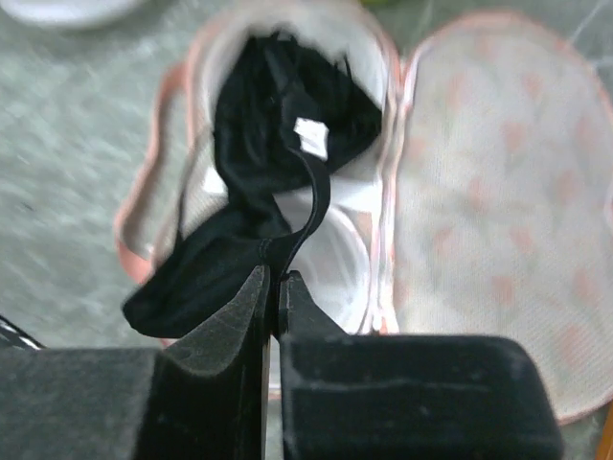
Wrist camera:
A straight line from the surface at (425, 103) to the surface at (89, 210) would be 29.9 centimetres long.
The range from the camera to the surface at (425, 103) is 35.3 centimetres.
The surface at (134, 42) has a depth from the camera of 37.1 centimetres.
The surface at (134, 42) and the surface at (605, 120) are 41.2 centimetres apart.
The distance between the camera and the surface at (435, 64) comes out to 35.8 centimetres.
